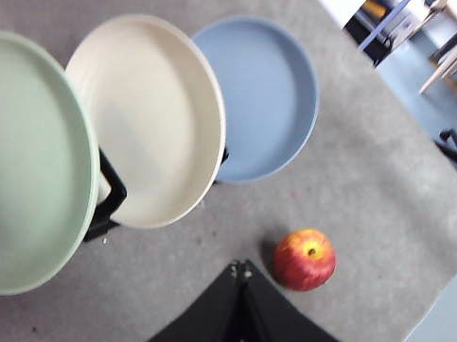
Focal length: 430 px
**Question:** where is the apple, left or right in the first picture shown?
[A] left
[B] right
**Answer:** B

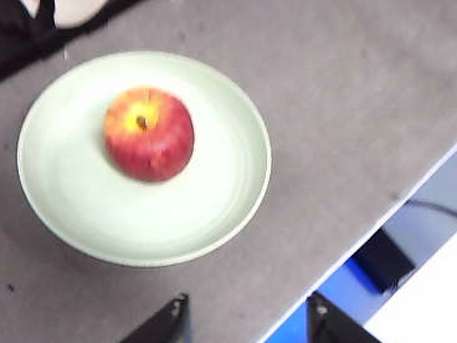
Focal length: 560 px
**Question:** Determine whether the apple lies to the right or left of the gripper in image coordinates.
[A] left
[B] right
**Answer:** A

